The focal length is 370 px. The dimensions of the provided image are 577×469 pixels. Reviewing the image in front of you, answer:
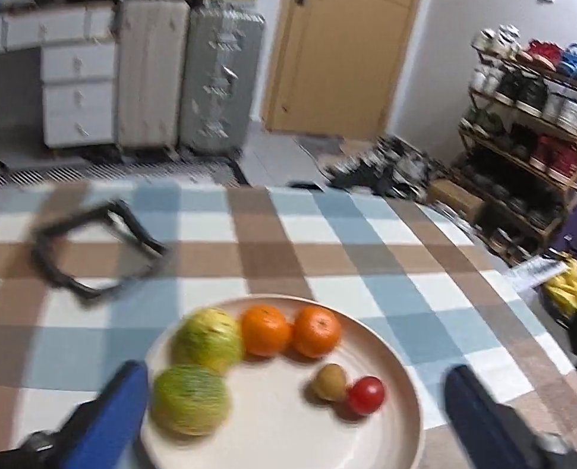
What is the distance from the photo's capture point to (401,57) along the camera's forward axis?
294.9cm

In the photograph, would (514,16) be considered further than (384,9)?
No

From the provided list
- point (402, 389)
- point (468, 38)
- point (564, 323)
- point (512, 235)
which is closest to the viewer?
point (402, 389)

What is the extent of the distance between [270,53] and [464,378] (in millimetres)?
2875

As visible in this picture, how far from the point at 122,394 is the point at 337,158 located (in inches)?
104.44

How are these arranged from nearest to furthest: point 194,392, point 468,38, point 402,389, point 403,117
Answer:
point 194,392
point 402,389
point 468,38
point 403,117

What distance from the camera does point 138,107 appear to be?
1.72m

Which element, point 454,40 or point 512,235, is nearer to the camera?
point 512,235

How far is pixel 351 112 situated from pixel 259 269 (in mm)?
2941

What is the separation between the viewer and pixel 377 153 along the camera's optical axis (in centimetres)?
275.7

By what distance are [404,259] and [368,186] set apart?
1562 mm

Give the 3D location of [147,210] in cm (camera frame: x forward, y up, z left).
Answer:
(51.6, 3.9, 21.0)

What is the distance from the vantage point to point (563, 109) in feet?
4.46

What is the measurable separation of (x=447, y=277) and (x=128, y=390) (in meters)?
0.51

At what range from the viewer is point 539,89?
1.47m

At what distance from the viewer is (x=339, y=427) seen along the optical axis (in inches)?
10.64

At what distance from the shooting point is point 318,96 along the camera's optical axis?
291.1cm

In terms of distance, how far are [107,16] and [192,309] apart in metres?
1.78

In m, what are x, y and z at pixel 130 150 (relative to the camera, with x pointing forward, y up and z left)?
(1.838, 0.473, 0.863)

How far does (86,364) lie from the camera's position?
10.98 inches

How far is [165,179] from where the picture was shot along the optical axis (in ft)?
5.68

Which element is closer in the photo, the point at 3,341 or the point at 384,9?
the point at 3,341

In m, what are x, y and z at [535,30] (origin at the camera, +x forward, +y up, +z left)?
(1.779, 1.443, -1.660)
